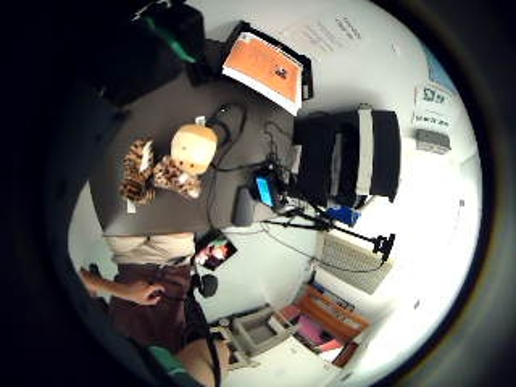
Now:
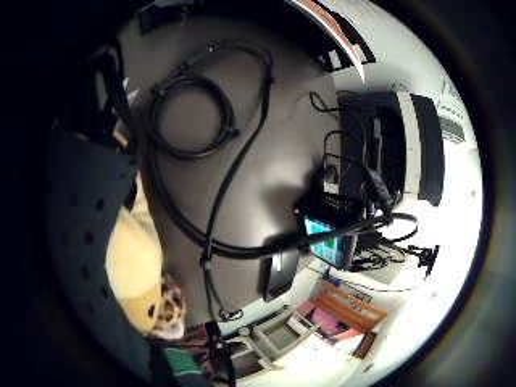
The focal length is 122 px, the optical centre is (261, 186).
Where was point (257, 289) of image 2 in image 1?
[230, 215]
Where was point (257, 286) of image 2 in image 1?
[231, 212]
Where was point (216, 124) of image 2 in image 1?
[225, 135]
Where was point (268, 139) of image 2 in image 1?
[244, 142]
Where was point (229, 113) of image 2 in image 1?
[229, 132]
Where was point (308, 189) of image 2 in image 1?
[264, 168]
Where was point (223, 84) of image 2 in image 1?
[228, 120]
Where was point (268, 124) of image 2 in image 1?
[244, 136]
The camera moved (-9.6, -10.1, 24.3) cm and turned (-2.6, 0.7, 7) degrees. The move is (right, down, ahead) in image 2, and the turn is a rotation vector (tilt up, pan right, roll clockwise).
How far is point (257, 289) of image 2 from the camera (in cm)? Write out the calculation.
Match in image 1: (230, 215)
Lens distortion: too large to triangulate
Depth ≈ 19.1 cm
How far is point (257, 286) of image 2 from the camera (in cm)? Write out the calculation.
Match in image 1: (231, 212)
Lens distortion: too large to triangulate
Depth ≈ 19.0 cm
